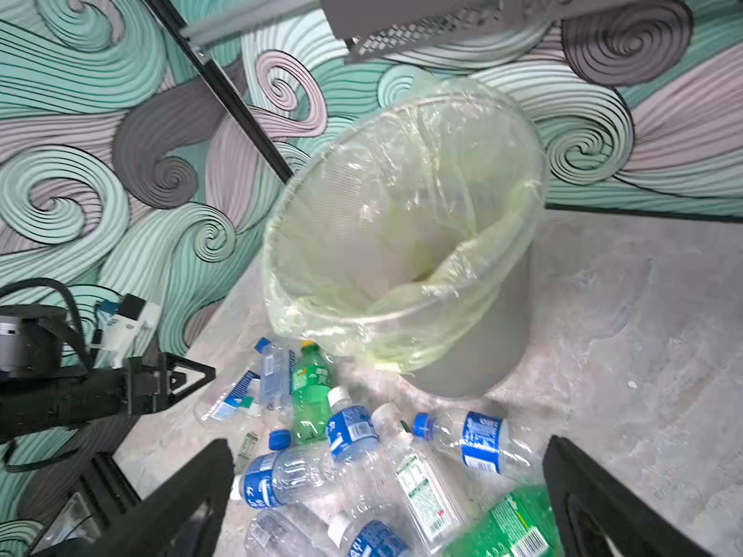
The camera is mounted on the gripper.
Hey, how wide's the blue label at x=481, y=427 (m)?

About 0.040m.

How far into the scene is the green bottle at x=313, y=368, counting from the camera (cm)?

About 50.2cm.

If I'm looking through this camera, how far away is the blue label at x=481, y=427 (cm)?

About 36.6cm.

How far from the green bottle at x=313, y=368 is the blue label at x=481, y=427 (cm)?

About 26.4cm.

